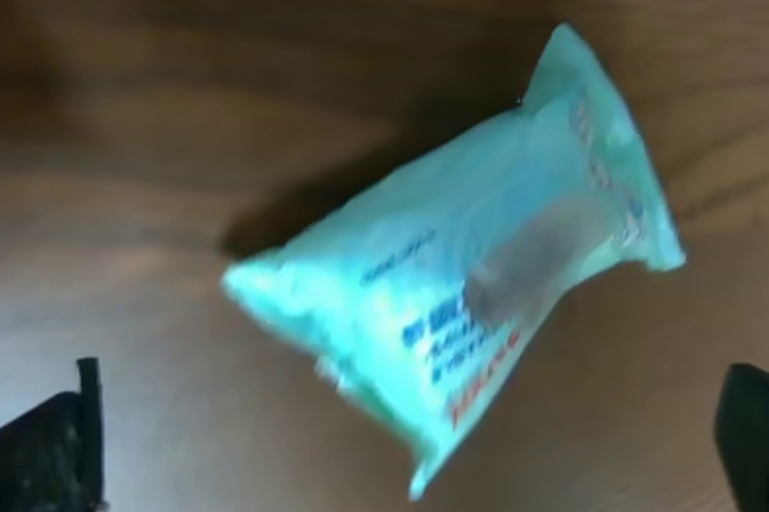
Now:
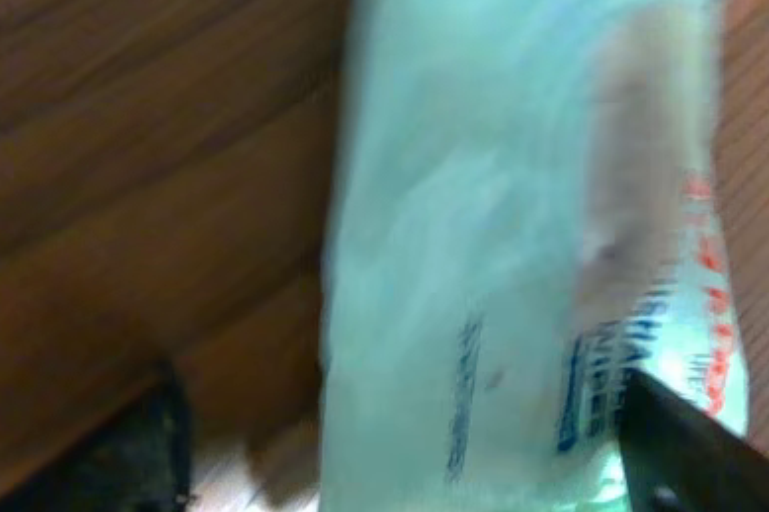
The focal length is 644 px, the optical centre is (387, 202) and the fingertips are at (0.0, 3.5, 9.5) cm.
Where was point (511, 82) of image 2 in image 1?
[522, 178]
